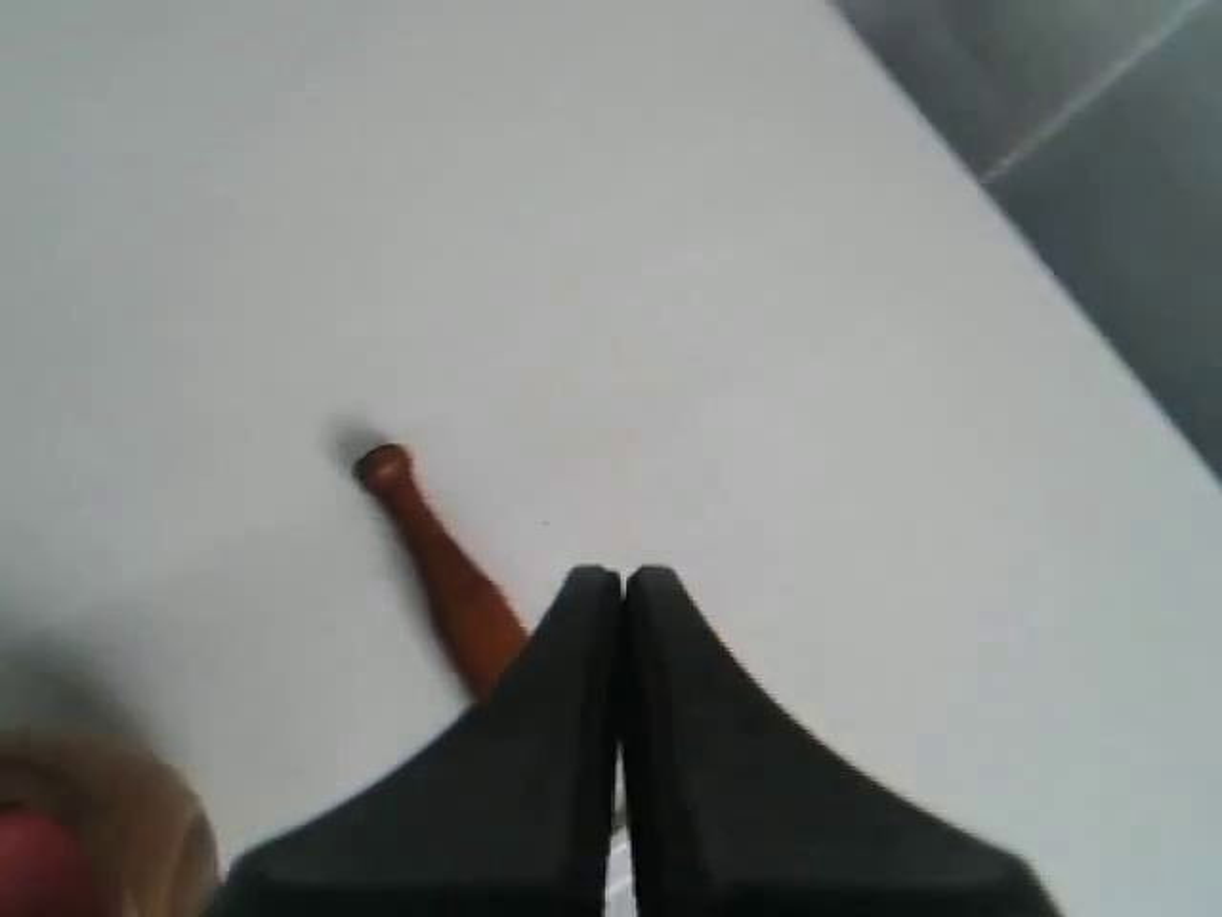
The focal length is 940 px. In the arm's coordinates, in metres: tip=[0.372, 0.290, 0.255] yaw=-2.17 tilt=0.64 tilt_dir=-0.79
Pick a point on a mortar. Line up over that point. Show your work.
Mortar: at (86, 841)
Where the gripper would land: (505, 682)
Gap right in the picture ~ -0.111 m
Gap up in the picture ~ -0.040 m
Picture right, in the arm's axes = (cos(yaw), sin(yaw)) = (cos(-2.17), sin(-2.17)) = (-0.564, -0.826)
Picture up, in the arm's axes = (-sin(yaw), cos(yaw)) = (0.826, -0.564)
Move = gap right * picture right + gap up * picture up = -0.111 * (-0.564, -0.826) + (-0.040) * (0.826, -0.564) = (0.030, 0.114) m
Target = tip + move = (0.372, 0.290) + (0.030, 0.114) = (0.402, 0.404) m
Length of the move = sqrt(0.030**2 + 0.114**2) = 0.118 m
Lined up before moving (within 0.02 m)? 0.118 >= 0.02, so no
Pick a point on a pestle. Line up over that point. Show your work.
Pestle: at (436, 562)
Where the gripper would land: (505, 682)
Gap right in the picture ~ -0.030 m
Gap up in the picture ~ 0.047 m
Picture right, in the arm's axes = (cos(yaw), sin(yaw)) = (cos(-2.17), sin(-2.17)) = (-0.564, -0.826)
Picture up, in the arm's axes = (-sin(yaw), cos(yaw)) = (0.826, -0.564)
Move = gap right * picture right + gap up * picture up = -0.030 * (-0.564, -0.826) + 0.047 * (0.826, -0.564) = (0.056, -0.002) m
Target = tip + move = (0.372, 0.290) + (0.056, -0.002) = (0.428, 0.288) m
Length of the move = sqrt(0.056**2 + (-0.002)**2) = 0.056 m
Lined up before moving (within 0.02 m)? 0.056 >= 0.02, so no
